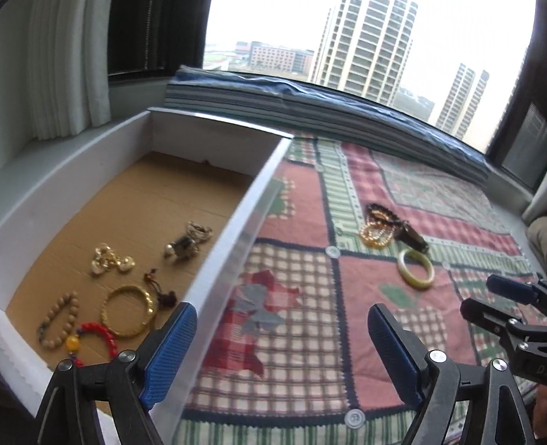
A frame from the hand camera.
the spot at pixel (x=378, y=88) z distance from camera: 718 mm.
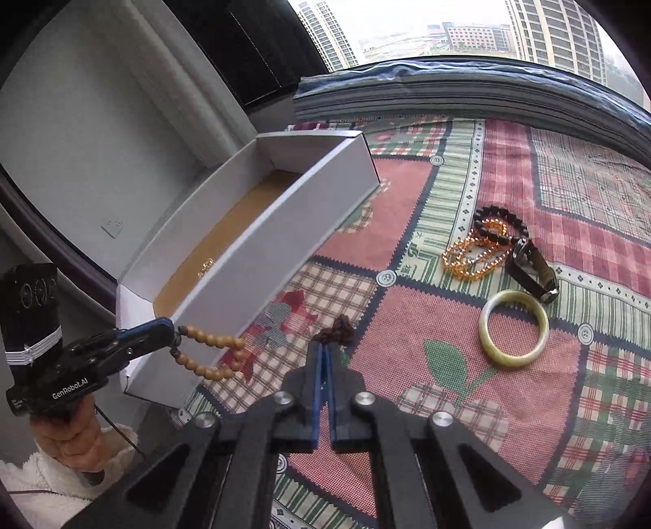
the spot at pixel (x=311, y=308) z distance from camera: 304 mm.
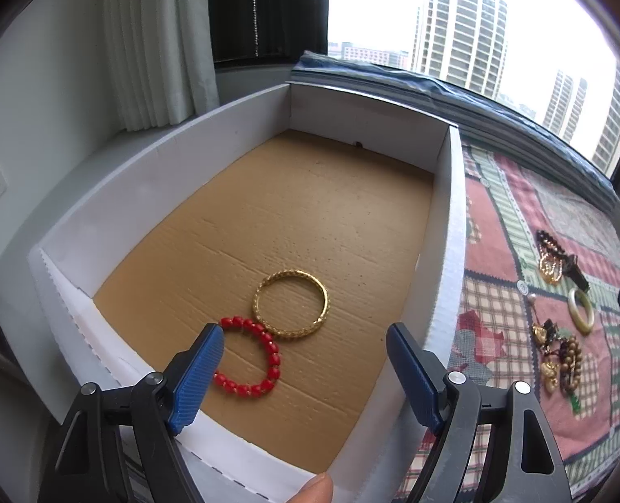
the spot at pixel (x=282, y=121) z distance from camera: 425 mm.
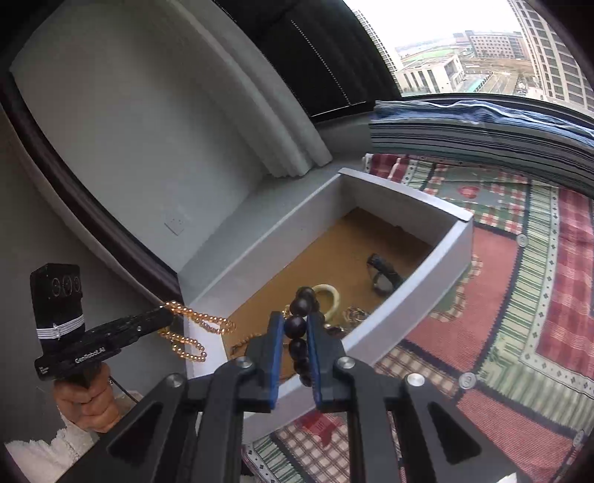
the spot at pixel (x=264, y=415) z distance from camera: 240 mm.
